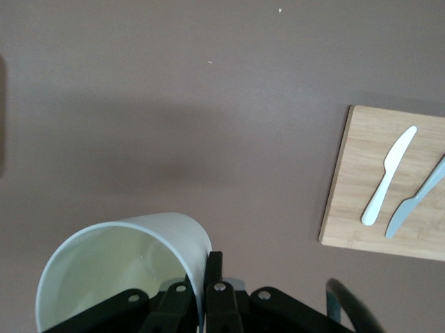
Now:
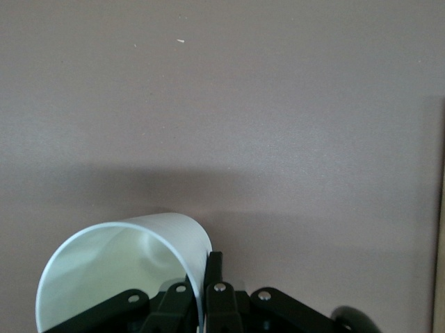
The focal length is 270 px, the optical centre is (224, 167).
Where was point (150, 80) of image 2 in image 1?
[193, 84]
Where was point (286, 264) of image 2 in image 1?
[257, 184]
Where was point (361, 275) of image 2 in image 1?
[293, 192]
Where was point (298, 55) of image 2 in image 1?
[274, 76]
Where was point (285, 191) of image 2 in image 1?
[260, 148]
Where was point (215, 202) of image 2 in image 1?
[224, 152]
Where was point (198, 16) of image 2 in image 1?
[221, 49]
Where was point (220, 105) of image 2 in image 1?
[230, 101]
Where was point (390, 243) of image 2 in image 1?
[309, 178]
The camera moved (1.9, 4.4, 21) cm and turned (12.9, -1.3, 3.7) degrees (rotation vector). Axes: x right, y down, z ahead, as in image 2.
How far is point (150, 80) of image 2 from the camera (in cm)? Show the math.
In image 1: (193, 84)
Lens distortion: small
Without the rotation = (193, 84) rotated by (-12.9, 1.3, -3.7) degrees = (197, 149)
Disparity in y = 149 - 80 = 69 px
Pixels from centre = 149 - 167 = -18 px
Depth = (focal length * move down - pixels from centre * move ahead) / disparity = (270 * 4.4 - (-18) * 21) / 69 = (1188 - (-378)) / 69 = 1566 / 69 = 22.7 cm
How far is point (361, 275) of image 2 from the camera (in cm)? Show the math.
In image 1: (293, 192)
Lens distortion: small
Without the rotation = (293, 192) rotated by (-12.9, 1.3, -3.7) degrees = (307, 251)
Disparity in x = 307 - 361 = -54 px
Pixels from centre = 307 - 224 = 83 px
Depth = (focal length * move right - pixels from centre * move ahead) / disparity = (270 * 1.9 - 83 * 21) / (-54) = (513 - 1743) / (-54) = -1230 / (-54) = 22.8 cm
